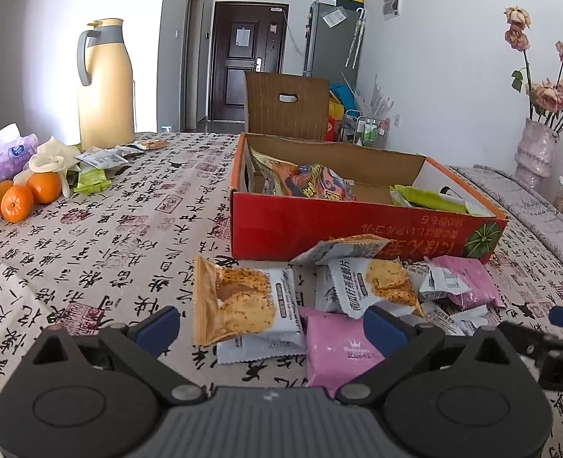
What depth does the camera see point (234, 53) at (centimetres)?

401.4 centimetres from the camera.

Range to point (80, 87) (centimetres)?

Roughly 45.6 centimetres.

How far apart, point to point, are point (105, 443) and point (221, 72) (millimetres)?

That's roughly 4937 millimetres.

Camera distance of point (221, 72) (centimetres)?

That's 413.8 centimetres.

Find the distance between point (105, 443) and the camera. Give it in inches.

Approximately 1.4 inches.

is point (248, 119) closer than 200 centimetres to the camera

yes

